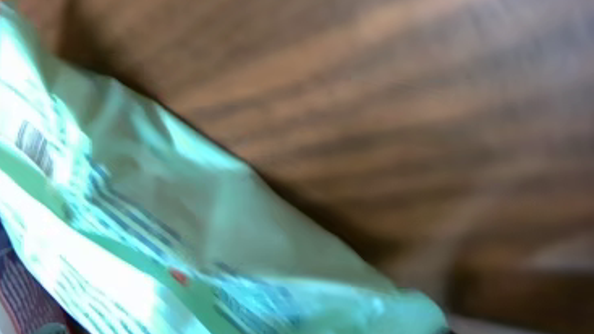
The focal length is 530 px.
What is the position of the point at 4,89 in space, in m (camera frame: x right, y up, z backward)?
(-0.070, 0.018, -0.118)

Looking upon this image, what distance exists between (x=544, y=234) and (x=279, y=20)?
6.4 cm

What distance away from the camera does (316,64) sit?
107mm

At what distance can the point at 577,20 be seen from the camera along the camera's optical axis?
0.272ft

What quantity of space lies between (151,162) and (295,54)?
0.134 feet

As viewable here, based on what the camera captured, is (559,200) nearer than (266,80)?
Yes

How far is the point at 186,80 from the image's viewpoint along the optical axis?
125 millimetres

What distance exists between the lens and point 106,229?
4.29 inches

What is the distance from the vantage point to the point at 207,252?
4.18 inches

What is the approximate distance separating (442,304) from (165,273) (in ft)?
0.184

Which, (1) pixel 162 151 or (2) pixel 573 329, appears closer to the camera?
(2) pixel 573 329

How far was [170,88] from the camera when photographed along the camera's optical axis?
12.9cm

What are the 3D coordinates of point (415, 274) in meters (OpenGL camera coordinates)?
(0.024, -0.022, -0.111)

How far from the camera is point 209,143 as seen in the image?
12.5cm

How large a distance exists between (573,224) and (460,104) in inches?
1.07

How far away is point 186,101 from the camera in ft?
0.419

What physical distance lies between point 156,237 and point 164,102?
40 mm

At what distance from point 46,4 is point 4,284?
0.290ft

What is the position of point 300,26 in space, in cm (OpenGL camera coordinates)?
(0.0, 2.8, -10.6)

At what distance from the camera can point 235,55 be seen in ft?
0.381

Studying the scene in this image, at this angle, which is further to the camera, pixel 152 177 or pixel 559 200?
pixel 152 177
